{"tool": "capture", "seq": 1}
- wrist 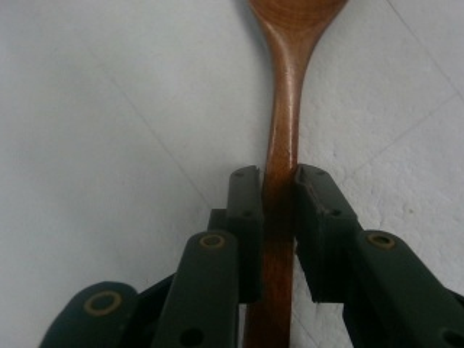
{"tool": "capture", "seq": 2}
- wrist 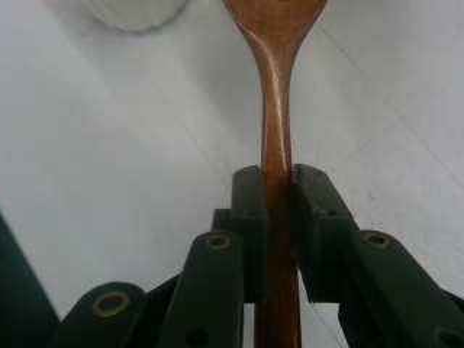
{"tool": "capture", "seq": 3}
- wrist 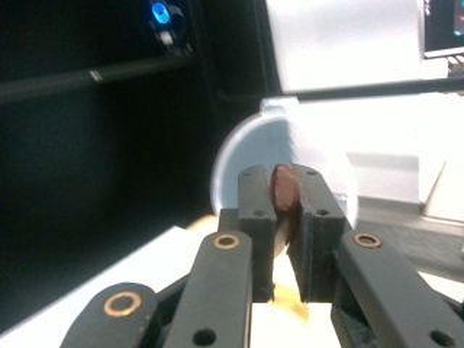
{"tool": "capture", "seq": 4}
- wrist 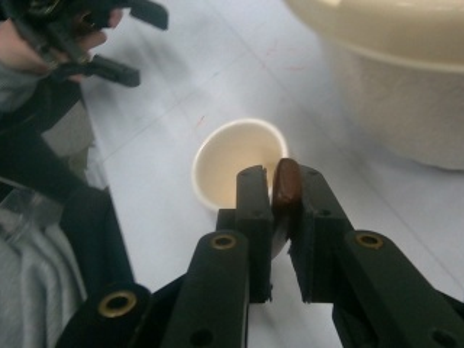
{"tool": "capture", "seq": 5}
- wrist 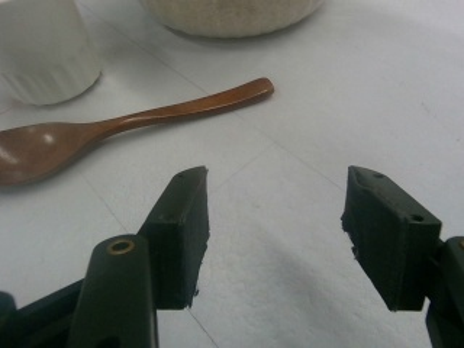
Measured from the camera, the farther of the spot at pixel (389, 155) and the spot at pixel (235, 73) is the spot at pixel (235, 73).
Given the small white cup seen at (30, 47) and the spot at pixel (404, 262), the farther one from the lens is the small white cup seen at (30, 47).
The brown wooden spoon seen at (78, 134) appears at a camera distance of 18 centimetres.
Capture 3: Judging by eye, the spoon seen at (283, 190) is 9 centimetres from the camera.
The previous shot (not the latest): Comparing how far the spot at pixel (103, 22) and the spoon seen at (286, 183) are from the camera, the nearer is the spoon seen at (286, 183).
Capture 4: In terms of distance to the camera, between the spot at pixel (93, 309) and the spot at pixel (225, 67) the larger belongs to the spot at pixel (225, 67).
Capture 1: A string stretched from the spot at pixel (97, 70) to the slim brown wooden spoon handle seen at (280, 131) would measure 7 centimetres.
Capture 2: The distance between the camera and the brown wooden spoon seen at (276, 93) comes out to 10 centimetres.
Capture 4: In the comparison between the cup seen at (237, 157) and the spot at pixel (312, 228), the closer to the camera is the spot at pixel (312, 228).
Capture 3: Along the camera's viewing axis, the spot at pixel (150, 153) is 139 centimetres out.
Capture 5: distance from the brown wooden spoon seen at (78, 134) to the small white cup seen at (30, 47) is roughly 5 centimetres
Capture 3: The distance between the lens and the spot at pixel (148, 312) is 6 centimetres.
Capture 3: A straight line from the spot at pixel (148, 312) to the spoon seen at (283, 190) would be 5 centimetres long.
